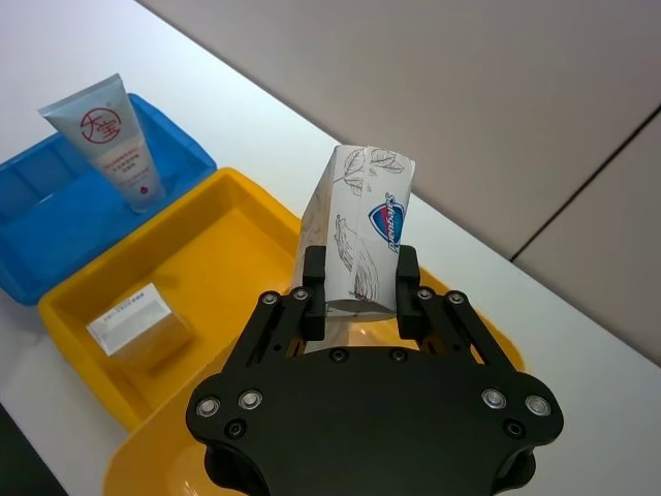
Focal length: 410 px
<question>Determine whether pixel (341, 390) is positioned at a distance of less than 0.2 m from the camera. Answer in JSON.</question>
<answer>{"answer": true}</answer>
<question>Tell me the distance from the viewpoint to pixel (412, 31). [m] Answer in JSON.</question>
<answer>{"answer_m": 0.361}</answer>
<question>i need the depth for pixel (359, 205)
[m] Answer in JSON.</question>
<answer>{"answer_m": 0.166}</answer>
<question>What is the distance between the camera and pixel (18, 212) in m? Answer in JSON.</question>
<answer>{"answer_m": 0.492}</answer>
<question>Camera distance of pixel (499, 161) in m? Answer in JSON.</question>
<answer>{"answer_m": 0.387}</answer>
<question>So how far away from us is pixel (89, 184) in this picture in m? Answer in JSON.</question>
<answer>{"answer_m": 0.522}</answer>
